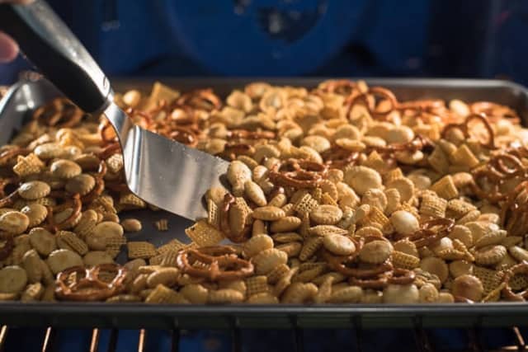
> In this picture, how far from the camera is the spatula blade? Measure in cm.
71.2
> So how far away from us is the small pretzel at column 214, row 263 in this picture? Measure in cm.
63.3
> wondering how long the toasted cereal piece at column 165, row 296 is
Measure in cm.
2.3
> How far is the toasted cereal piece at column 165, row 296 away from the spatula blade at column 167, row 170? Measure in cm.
12.2
